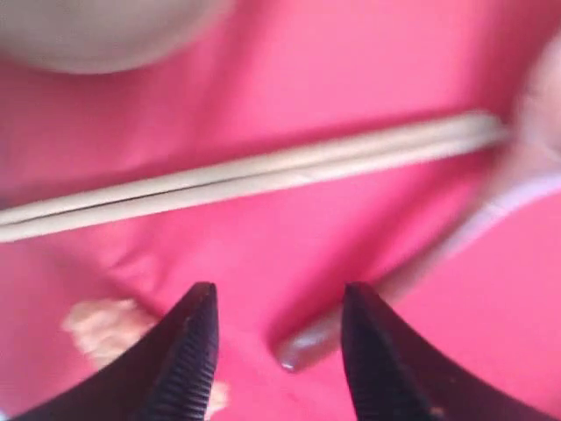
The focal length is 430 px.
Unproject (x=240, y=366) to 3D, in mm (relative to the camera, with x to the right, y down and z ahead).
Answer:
(-16, 74, 187)

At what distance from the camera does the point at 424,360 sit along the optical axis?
0.079 metres

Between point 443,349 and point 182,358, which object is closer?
point 182,358

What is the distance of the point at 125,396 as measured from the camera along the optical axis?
66 millimetres

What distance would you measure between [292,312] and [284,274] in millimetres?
17

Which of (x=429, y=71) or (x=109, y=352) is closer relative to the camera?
(x=429, y=71)

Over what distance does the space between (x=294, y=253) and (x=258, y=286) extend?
21 millimetres

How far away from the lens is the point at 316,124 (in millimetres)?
145

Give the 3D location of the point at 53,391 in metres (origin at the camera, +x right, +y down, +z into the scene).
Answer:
(-0.114, 0.100, 0.219)

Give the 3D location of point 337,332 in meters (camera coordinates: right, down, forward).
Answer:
(0.023, 0.054, 0.168)

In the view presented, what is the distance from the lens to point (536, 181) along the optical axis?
130mm

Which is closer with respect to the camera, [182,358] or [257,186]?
[182,358]

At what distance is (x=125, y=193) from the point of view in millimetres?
167

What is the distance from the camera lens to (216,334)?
11.5 cm

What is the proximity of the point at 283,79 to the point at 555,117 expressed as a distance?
0.263 ft

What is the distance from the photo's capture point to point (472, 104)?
5.17 inches

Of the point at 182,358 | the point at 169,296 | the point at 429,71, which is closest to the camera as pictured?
the point at 182,358

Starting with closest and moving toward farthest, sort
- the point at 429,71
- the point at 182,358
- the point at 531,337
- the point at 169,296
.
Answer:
the point at 182,358
the point at 429,71
the point at 531,337
the point at 169,296

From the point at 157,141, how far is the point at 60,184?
0.156 ft

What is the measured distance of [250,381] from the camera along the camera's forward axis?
0.619ft

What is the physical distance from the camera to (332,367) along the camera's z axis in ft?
0.579

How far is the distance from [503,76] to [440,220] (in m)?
0.049

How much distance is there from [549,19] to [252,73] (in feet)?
0.284
